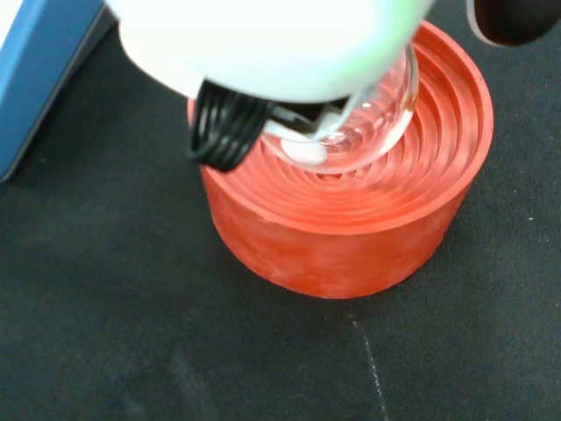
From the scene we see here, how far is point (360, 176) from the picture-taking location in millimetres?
166

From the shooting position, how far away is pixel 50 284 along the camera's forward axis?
18.9 cm

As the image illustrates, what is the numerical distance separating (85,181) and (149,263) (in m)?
0.046

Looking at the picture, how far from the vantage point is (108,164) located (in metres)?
0.213

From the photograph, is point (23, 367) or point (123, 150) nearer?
point (23, 367)

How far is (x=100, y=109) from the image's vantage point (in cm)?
22.7

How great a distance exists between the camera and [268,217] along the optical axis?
0.146 meters

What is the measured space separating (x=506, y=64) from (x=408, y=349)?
13.5 centimetres

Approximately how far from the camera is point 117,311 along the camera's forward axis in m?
0.184

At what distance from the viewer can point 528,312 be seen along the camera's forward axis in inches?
7.09

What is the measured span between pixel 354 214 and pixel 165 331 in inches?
3.04

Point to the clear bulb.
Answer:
[364,127]

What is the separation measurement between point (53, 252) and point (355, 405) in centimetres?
11.8

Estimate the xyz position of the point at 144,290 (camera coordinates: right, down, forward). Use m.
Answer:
(-0.048, 0.028, 0.187)

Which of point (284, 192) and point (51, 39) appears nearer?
point (284, 192)

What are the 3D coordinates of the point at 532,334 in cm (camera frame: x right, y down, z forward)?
(8.2, 4.0, 17.6)

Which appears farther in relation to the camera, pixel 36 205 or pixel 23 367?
pixel 36 205

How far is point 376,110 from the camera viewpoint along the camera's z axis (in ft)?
0.510
